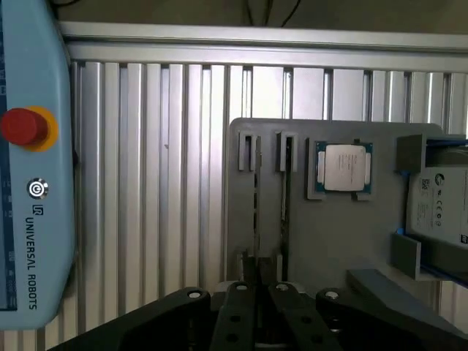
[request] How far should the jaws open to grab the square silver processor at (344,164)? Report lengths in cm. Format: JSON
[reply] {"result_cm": 4.9}
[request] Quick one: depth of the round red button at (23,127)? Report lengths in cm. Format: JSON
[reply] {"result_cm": 21.6}
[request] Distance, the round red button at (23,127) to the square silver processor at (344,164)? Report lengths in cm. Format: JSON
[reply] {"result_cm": 26.6}
